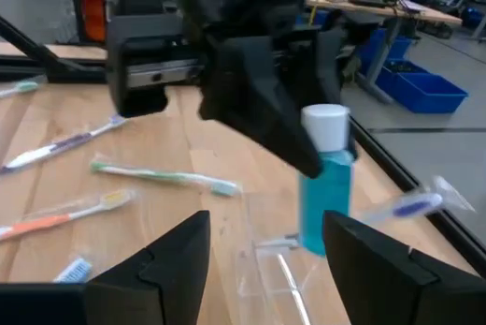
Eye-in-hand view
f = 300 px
<question>What distance is the toothbrush at (111, 200) from the camera at?</question>
<answer>33.3 cm</answer>
<question>Which side of the fingers is the toothbrush at (111, 200) on, and how far over?</question>
<answer>left by 15.0 cm</answer>
